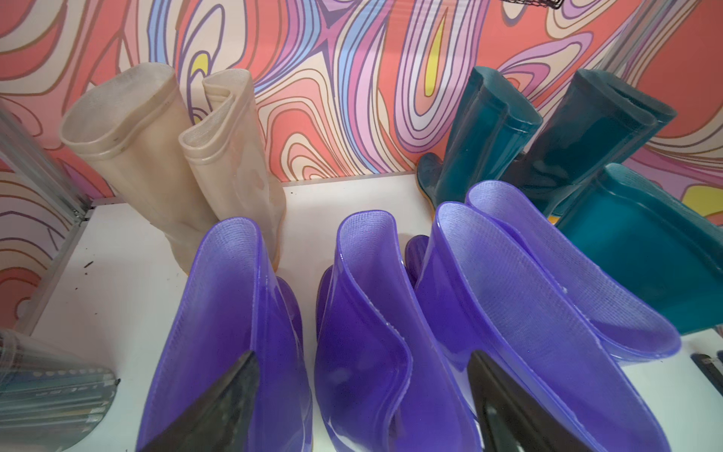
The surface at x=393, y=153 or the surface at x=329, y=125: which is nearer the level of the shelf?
The surface at x=393, y=153
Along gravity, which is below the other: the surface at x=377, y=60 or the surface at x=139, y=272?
The surface at x=139, y=272
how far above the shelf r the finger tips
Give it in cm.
30 centimetres
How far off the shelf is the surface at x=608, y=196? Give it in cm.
25 centimetres
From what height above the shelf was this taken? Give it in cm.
41 centimetres
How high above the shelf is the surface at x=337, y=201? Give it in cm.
0 centimetres
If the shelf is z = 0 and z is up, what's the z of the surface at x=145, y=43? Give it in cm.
25 centimetres
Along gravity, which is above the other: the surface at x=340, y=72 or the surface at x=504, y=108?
The surface at x=504, y=108
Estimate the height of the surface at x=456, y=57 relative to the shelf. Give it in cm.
24 centimetres
